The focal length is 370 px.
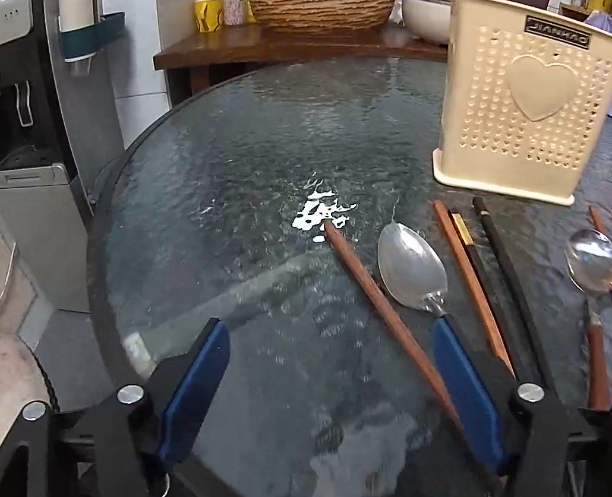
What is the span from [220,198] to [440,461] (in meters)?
0.236

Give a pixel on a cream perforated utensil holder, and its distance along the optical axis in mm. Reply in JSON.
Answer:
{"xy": [524, 110], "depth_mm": 222}

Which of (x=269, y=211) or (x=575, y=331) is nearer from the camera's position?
(x=575, y=331)

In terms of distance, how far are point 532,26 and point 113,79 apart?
0.991 m

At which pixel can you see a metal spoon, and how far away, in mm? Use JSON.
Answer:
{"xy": [410, 265], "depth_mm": 201}

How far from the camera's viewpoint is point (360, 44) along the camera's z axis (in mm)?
714

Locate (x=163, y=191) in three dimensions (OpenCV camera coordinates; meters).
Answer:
(-0.122, -0.047, 0.291)

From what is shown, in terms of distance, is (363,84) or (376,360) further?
(363,84)

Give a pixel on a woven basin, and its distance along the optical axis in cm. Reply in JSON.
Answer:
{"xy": [321, 3], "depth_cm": 67.4}

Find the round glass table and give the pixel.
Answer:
[243,158]

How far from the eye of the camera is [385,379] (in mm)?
165

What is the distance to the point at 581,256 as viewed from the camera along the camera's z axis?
19.1 centimetres

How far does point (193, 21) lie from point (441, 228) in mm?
1059

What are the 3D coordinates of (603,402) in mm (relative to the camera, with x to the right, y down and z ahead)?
(145, 81, 124)

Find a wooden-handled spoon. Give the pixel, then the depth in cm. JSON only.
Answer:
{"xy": [592, 268], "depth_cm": 18.4}

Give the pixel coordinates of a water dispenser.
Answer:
[29, 92]

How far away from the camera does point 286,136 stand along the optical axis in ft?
1.188

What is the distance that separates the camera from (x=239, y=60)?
742 millimetres

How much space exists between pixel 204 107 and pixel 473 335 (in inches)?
16.34

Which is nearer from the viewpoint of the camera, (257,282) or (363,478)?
(363,478)

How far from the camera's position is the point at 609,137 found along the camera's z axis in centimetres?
39.3

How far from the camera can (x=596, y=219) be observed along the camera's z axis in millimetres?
240

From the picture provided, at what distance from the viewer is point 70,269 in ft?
2.938
